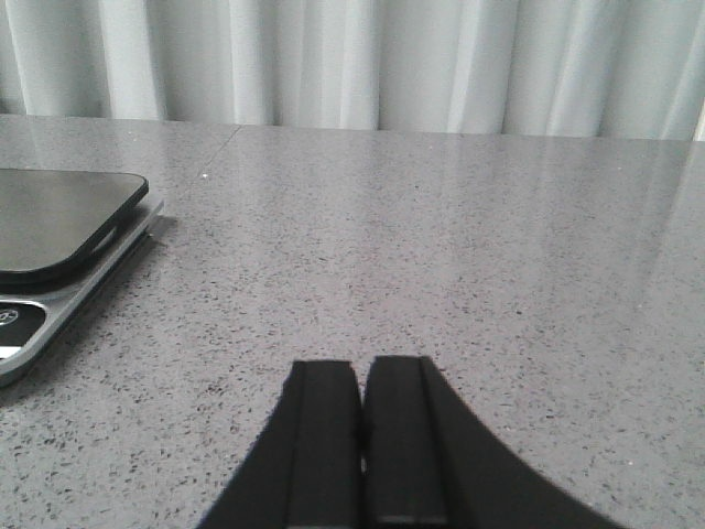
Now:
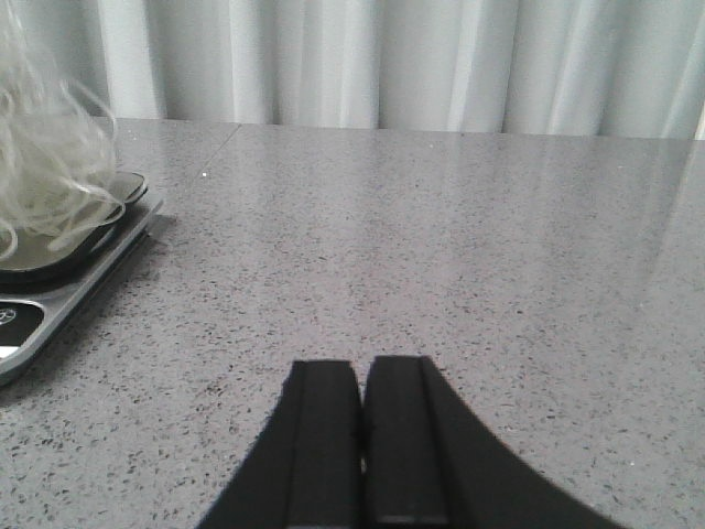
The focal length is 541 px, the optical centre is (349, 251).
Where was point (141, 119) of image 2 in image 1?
[141, 120]
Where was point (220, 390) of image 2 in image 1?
[221, 390]
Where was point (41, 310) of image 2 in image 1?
[43, 310]
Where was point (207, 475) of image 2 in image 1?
[208, 474]
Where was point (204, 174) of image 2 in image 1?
[204, 175]
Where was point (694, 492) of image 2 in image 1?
[691, 491]
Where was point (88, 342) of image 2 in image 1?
[90, 342]
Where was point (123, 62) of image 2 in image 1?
[124, 63]
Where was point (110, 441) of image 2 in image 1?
[112, 440]
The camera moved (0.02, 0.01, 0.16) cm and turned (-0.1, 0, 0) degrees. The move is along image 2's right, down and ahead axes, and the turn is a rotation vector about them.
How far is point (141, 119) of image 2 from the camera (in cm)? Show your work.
Same point in image 1: (141, 120)
Lens distortion: small
With the camera's turn undone = (141, 120) rotated by (0.1, 0, 0) degrees = (141, 119)
Shift in x = 141 − 141 = 0 px, too small to triangulate
Depth ≈ 67.9 cm
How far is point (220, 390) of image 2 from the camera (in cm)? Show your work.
Same point in image 1: (221, 390)
Lens distortion: small
With the camera's turn undone = (221, 390) rotated by (0.1, 0, 0) degrees = (221, 389)
Shift in x = 221 − 220 = 1 px, too small to triangulate
Depth ≈ 23.9 cm
